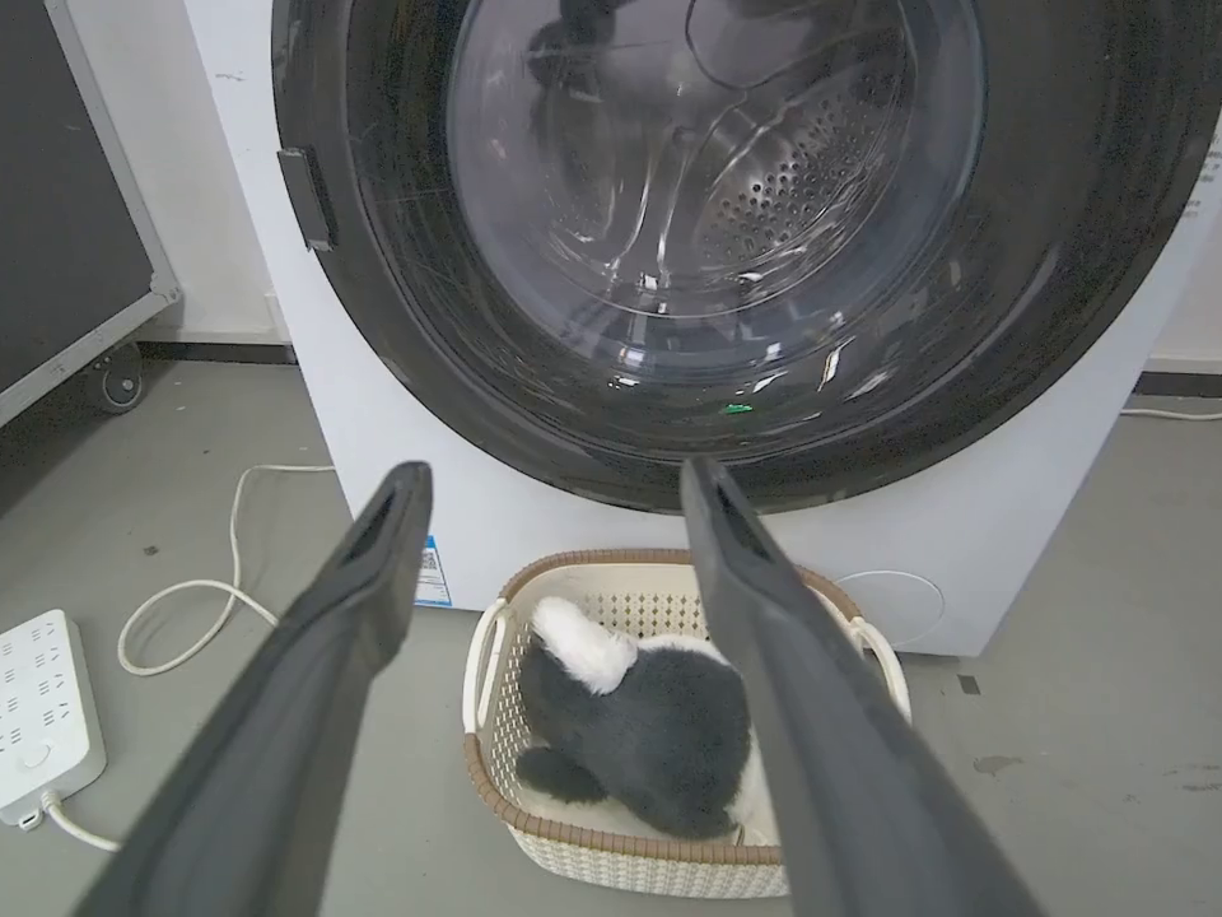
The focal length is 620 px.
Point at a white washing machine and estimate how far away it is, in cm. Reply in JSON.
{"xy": [784, 237], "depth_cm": 42.1}
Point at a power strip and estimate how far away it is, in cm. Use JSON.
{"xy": [37, 711], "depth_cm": 59.7}
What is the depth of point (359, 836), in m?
0.515
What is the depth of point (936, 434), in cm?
39.0
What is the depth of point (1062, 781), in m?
0.519
